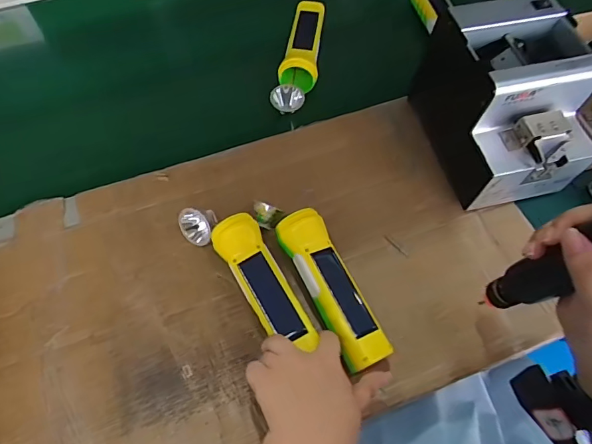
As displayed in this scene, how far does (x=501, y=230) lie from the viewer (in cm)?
51.8

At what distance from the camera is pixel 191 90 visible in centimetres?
86.6

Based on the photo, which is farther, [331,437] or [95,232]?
[95,232]

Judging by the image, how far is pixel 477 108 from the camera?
0.452 metres

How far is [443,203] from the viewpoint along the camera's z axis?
533mm

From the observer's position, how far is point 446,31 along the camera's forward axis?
47.9 centimetres

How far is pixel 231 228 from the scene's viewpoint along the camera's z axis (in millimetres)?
462

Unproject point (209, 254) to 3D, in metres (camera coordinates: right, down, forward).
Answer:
(-0.097, 0.036, 0.489)

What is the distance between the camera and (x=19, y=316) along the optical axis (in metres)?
0.445

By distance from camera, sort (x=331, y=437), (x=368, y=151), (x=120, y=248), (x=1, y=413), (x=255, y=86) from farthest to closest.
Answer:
(x=255, y=86) > (x=368, y=151) > (x=120, y=248) > (x=1, y=413) > (x=331, y=437)

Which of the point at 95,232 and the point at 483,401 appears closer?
the point at 95,232

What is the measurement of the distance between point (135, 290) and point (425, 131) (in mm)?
398

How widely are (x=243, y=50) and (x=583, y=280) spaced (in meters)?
0.686

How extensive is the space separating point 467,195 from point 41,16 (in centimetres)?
82.7

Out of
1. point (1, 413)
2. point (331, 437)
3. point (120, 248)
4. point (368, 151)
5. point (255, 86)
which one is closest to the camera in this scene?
point (331, 437)

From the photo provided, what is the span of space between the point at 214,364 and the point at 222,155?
25.1cm

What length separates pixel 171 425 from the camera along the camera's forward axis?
1.356ft

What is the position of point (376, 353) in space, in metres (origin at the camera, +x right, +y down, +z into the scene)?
(0.075, 0.123, 0.426)

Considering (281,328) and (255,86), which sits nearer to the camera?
(281,328)

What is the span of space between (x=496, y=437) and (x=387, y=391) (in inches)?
7.15

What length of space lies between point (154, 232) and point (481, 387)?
440mm

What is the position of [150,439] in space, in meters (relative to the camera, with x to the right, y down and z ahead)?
(-0.134, 0.200, 0.407)

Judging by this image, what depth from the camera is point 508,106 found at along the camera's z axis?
1.495 feet
